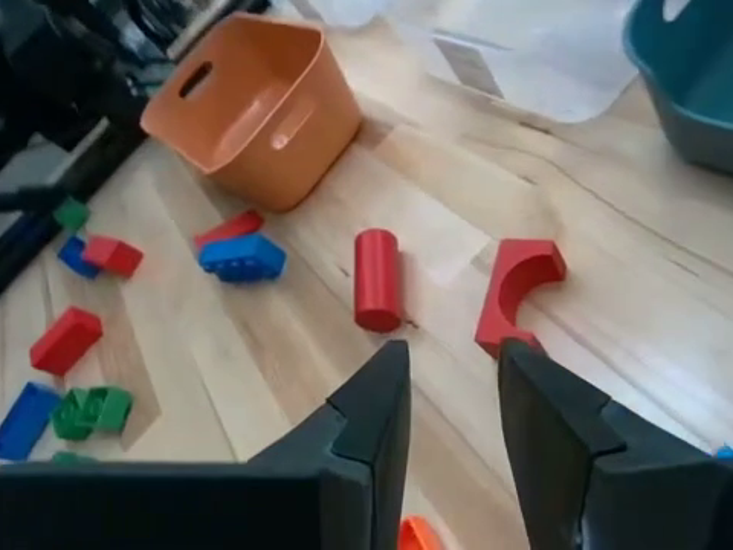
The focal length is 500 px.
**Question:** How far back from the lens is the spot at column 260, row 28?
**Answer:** 46.6 cm

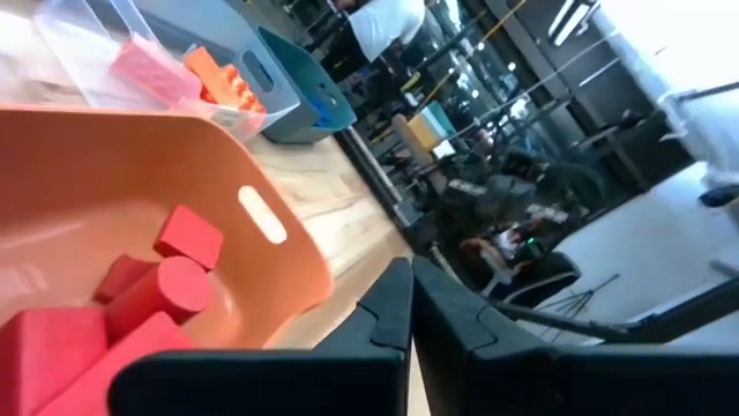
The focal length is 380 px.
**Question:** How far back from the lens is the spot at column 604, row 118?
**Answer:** 374.5 cm

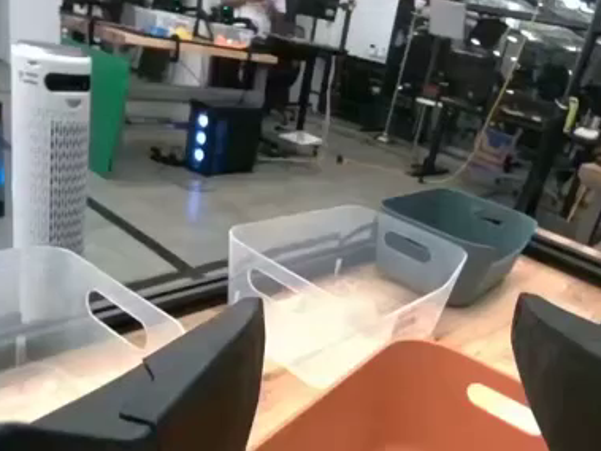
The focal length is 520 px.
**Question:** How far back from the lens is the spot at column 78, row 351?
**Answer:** 35.5 cm

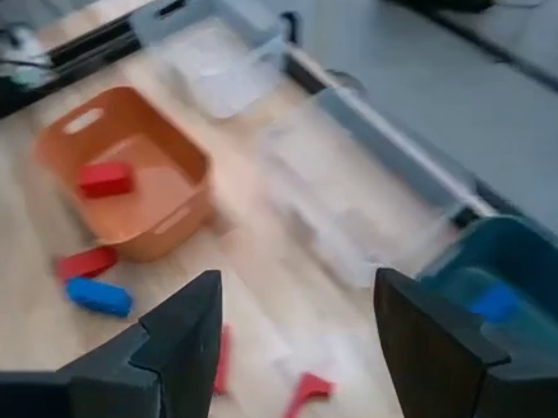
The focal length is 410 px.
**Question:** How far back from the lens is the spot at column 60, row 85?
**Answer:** 61.7 cm

